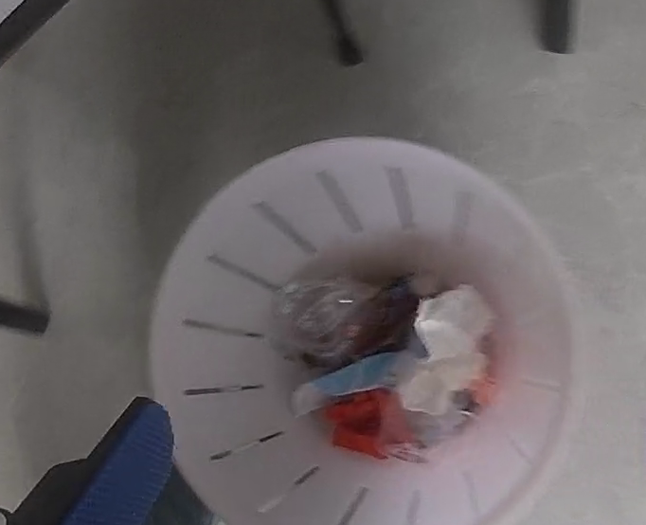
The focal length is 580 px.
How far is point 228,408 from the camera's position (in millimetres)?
409

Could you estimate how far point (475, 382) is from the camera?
50.0cm

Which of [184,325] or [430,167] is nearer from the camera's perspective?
[430,167]

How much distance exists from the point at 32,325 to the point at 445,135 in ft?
2.69

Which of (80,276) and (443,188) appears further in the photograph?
(80,276)

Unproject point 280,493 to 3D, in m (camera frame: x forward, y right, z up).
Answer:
(0.377, -0.032, -0.157)

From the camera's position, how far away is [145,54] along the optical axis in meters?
1.09

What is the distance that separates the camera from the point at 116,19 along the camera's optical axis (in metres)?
1.13

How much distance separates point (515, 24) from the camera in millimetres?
887

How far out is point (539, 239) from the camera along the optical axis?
0.976 feet

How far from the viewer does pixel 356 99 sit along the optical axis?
93.7 cm

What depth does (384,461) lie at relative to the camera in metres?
0.48

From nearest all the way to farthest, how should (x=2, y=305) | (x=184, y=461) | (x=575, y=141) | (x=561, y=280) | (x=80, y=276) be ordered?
1. (x=561, y=280)
2. (x=184, y=461)
3. (x=575, y=141)
4. (x=2, y=305)
5. (x=80, y=276)

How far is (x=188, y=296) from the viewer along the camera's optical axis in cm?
37.8

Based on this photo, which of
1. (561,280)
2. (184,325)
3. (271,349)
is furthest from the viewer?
(271,349)

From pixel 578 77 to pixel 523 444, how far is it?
0.71 meters

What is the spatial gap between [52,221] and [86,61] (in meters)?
0.35

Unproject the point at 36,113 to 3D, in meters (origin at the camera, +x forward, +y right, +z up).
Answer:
(1.146, -0.639, 0.314)

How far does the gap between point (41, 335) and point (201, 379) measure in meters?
0.80

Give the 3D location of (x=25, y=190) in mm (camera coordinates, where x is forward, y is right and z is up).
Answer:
(1114, -634, 143)

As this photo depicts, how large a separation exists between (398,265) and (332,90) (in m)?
0.53

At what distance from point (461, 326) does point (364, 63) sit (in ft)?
1.97
